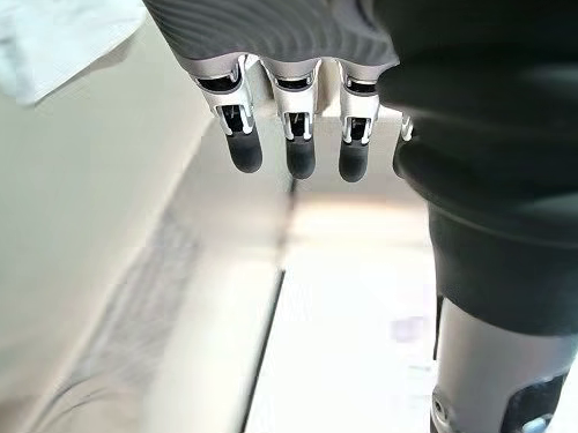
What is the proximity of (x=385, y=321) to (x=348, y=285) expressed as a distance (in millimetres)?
302

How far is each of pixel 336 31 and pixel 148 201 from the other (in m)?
0.50

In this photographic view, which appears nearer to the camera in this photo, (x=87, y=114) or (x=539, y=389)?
(x=539, y=389)

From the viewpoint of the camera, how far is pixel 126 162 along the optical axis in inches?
18.76

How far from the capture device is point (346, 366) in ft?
5.88

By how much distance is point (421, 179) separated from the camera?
6.4 cm

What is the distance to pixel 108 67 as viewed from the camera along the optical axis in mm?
424

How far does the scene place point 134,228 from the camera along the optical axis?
20.10 inches

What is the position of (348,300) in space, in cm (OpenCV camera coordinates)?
(34.3, 48.7, 200.8)

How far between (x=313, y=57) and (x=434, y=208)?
0.05 metres

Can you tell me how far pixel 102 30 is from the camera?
39.1cm

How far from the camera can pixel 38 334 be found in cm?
41.3

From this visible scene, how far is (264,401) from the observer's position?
5.860 feet

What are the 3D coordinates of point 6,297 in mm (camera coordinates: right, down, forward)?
(-272, 80, 369)

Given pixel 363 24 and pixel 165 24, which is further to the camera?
pixel 165 24

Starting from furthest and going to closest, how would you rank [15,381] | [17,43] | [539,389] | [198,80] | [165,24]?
[15,381] → [17,43] → [198,80] → [165,24] → [539,389]

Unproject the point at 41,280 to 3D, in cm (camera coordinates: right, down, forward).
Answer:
(-25.3, 6.7, 39.1)

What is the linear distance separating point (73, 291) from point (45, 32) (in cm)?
25.9

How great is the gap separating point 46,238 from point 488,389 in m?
0.42

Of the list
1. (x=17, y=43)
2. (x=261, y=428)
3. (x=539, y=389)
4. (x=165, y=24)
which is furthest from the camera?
(x=261, y=428)

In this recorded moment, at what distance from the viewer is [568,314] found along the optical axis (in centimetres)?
5.6

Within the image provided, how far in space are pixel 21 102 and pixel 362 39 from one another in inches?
14.35

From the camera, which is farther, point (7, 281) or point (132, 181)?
point (132, 181)
